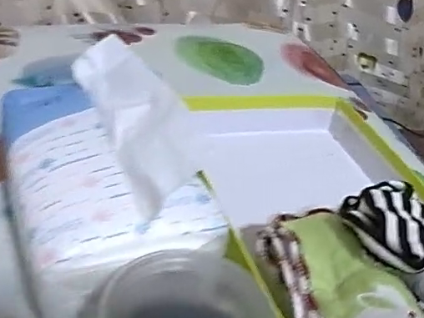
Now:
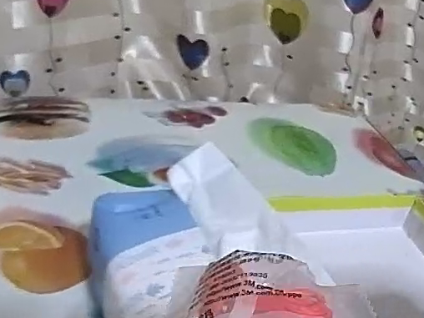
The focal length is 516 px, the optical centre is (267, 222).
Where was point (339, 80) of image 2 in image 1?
[275, 4]
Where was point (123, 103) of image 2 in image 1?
[53, 29]
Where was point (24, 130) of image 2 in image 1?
out of view
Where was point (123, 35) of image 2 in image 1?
out of view
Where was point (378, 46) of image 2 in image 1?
out of view
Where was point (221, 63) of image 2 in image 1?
out of view
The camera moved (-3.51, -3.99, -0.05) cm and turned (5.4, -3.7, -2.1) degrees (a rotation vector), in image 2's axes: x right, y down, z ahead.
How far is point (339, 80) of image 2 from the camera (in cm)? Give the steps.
In image 1: (275, 4)
Lens distortion: too large to triangulate
Depth ≈ 70.9 cm
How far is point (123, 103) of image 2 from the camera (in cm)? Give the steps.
In image 1: (53, 29)
Lens distortion: too large to triangulate
Depth ≈ 49.5 cm
